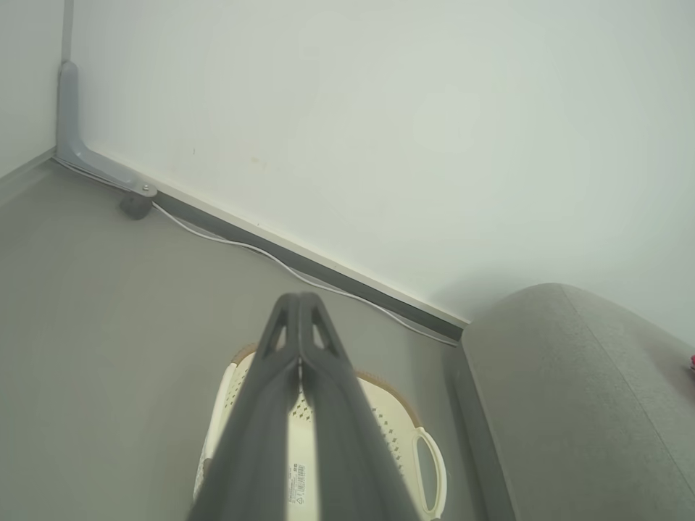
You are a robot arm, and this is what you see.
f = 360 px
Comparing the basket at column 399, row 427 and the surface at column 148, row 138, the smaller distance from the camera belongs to the basket at column 399, row 427.
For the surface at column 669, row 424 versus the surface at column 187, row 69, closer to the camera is the surface at column 669, row 424.
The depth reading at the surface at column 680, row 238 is 79.6 cm.
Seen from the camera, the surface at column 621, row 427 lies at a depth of 47.4 cm.
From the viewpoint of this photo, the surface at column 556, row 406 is 55.3 cm away.
